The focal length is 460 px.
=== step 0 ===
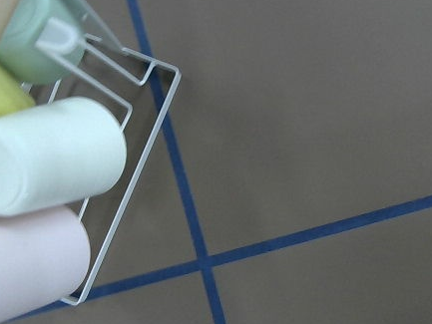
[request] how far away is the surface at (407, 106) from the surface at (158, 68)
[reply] 21.4 cm
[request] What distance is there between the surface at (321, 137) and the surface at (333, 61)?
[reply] 6.6 cm
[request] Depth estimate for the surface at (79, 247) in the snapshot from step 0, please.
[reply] 27.2 cm
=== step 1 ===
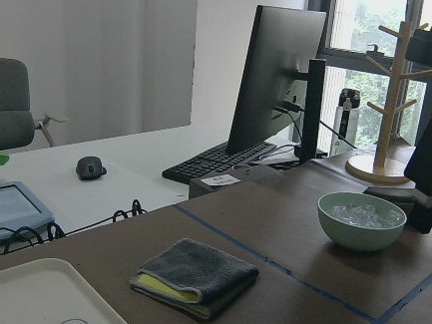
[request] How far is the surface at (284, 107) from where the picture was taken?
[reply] 120.3 cm
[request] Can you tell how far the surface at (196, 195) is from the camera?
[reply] 103.7 cm
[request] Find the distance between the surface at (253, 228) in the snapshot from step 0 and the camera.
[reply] 38.9 cm
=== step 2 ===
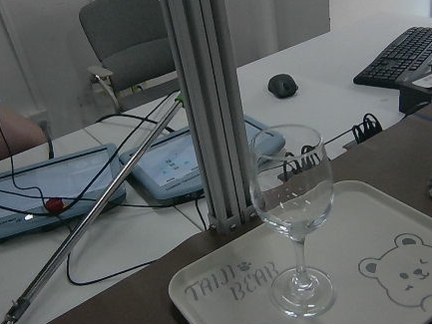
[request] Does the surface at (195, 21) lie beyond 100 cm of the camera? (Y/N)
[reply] N
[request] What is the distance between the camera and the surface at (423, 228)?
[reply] 58.7 cm
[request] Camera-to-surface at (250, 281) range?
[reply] 55.8 cm
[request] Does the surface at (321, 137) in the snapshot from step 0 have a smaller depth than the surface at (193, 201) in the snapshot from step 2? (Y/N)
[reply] Y
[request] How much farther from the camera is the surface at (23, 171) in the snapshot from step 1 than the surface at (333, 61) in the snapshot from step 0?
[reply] 82.3 cm
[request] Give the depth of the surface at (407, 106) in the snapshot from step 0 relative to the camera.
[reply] 38.1 cm
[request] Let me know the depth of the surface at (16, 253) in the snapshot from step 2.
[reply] 81.1 cm
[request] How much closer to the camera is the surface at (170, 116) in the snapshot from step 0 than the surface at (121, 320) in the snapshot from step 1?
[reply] 11.0 cm
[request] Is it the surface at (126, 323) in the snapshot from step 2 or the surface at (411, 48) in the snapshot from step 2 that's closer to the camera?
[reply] the surface at (126, 323) in the snapshot from step 2
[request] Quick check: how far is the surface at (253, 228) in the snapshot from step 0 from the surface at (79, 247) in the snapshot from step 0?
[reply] 16.1 cm
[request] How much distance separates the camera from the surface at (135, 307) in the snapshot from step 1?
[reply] 55.2 cm
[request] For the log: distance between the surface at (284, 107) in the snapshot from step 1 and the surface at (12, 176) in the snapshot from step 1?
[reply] 70.8 cm
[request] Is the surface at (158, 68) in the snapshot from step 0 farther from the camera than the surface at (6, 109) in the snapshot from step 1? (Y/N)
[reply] N
